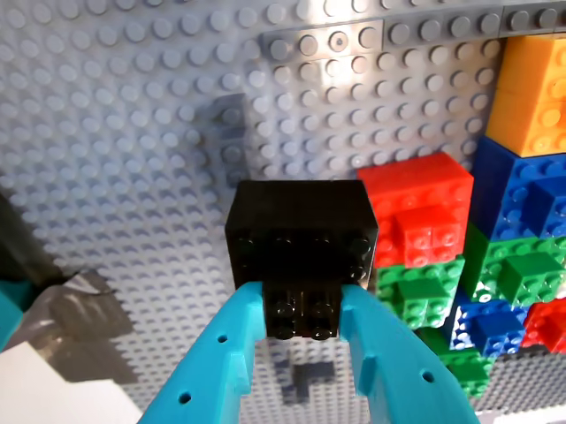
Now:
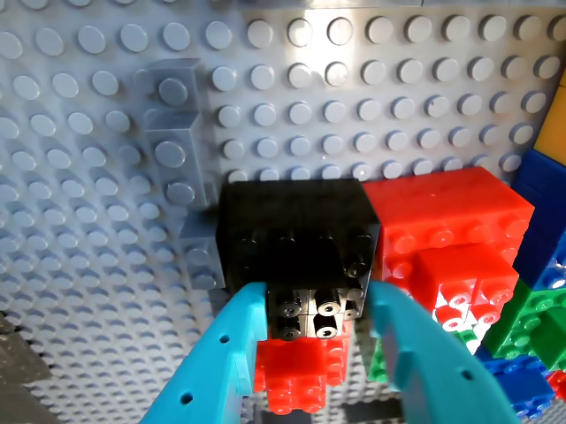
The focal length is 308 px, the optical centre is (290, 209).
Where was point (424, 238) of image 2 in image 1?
[396, 203]
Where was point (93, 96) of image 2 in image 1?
[178, 122]
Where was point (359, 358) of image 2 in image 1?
hidden
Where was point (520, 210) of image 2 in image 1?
[463, 180]
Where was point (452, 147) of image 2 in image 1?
[422, 138]
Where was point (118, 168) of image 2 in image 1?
[191, 167]
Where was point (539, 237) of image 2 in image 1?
[491, 200]
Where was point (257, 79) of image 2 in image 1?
[282, 103]
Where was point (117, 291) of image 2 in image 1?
[186, 258]
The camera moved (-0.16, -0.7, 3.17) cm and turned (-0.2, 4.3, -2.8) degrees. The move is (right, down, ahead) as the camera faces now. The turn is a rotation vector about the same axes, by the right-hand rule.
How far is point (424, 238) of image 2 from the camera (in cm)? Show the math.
Same point in image 1: (396, 203)
Lens distortion: small
With the camera's turn undone = (396, 203) rotated by (0.2, -4.3, 2.8) degrees = (371, 207)
Parallax in x = 371 − 424 = -53 px
Pixels from centre = 371 − 290 = 81 px
Depth = (focal length × move right − pixels from centre × move ahead) / parallax = (308 × (-0.16) − 81 × 3.17) / (-53) = (-49.28 − 256.77) / (-53) = -306.05 / (-53) = 5.8 cm
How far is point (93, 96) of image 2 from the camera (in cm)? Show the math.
Same point in image 1: (178, 122)
Lens distortion: small
With the camera's turn undone = (178, 122) rotated by (0.2, -4.3, 2.8) degrees = (156, 112)
Parallax in x = 156 − 93 = 63 px
Pixels from centre = 156 − 290 = -134 px
Depth = (focal length × move right − pixels from centre × move ahead) / parallax = (308 × (-0.16) − (-134) × 3.17) / 63 = (-49.28 − (-424.78)) / 63 = 375.5 / 63 = 6.0 cm
